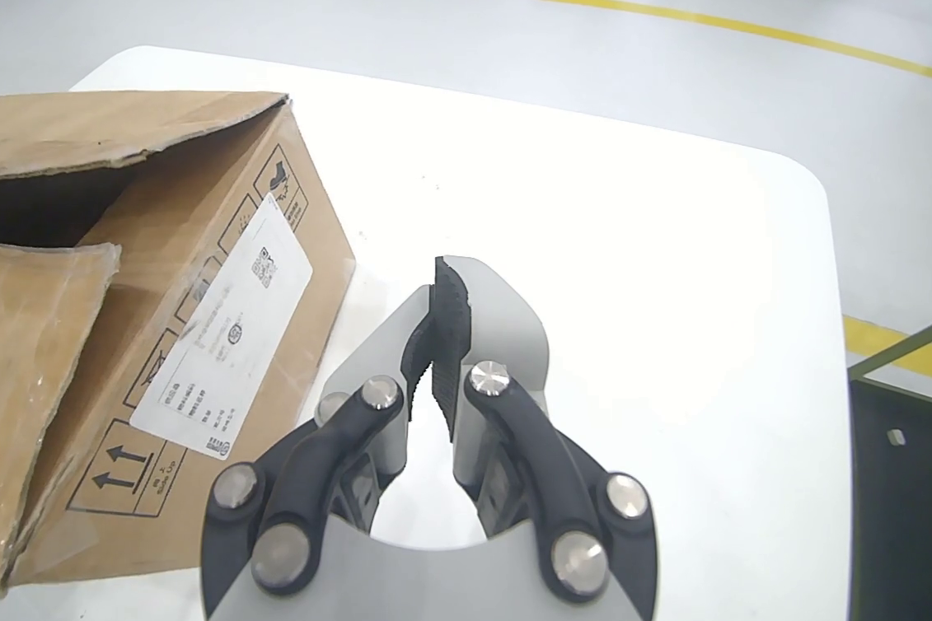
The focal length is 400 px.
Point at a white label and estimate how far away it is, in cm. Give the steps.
Pixel: (224, 330)
Opposite edges: (175, 444), (288, 220)
Size in pixels = sqrt((288 - 175)^2 + (444 - 220)^2) = 251 px
True size: about 12.3 cm
Distance = focal length * true size / size in pixels = 400 * 12.3 / 251 = 19.6 cm
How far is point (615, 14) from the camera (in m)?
1.653
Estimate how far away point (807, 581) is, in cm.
20.7
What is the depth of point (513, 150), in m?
0.413
